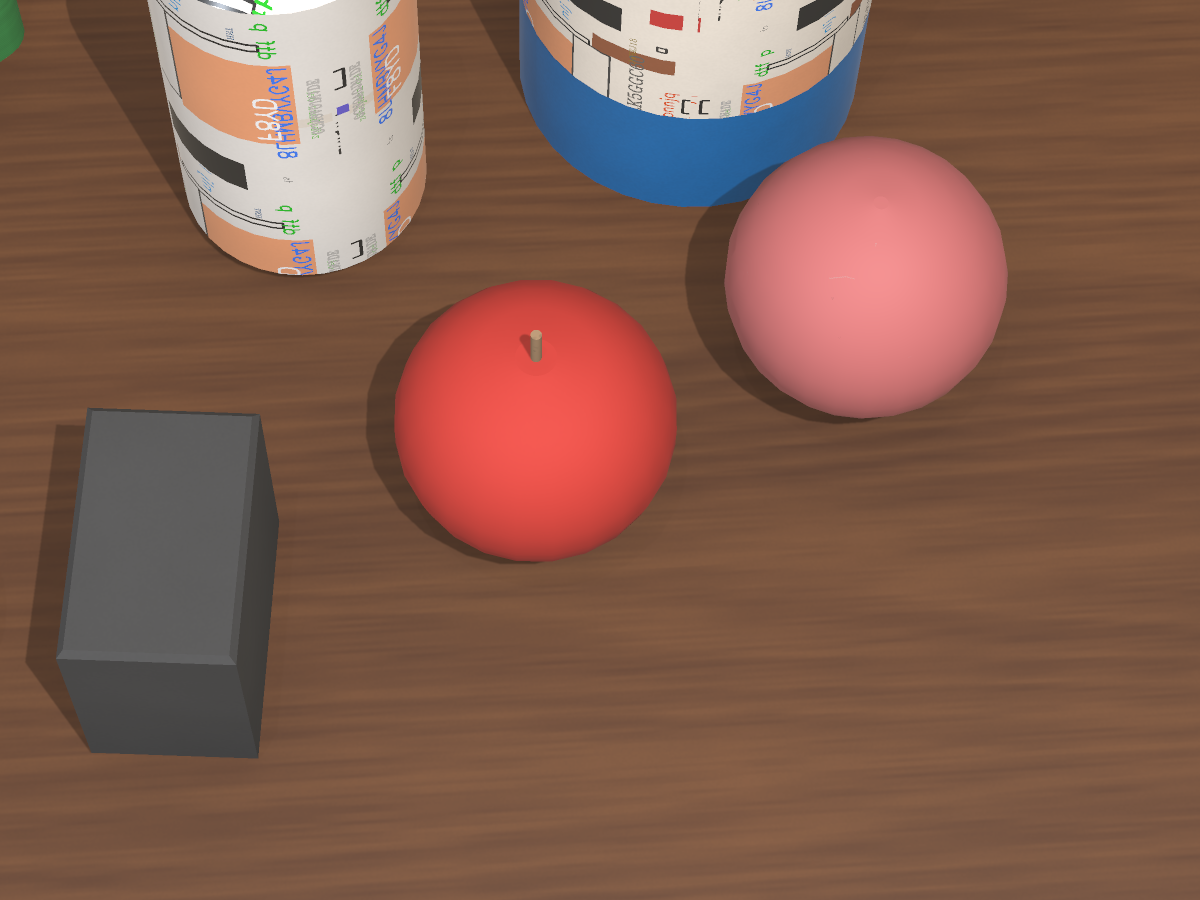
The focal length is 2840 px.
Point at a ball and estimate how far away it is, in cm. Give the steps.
Pixel: (866, 277)
Endpoints: (849, 416), (884, 137)
Span in the image = √((884 - 849)² + (416 - 137)²) = 281 px
Physical span ≈ 6.5 cm
Depth = focal length × physical span / span in the image = 2840 × 6.5 / 281 = 65.7 cm
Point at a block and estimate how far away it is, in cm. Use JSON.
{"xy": [170, 583], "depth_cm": 60.7}
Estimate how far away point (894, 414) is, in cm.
66.9
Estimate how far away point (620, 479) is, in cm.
63.6
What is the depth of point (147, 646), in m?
0.600
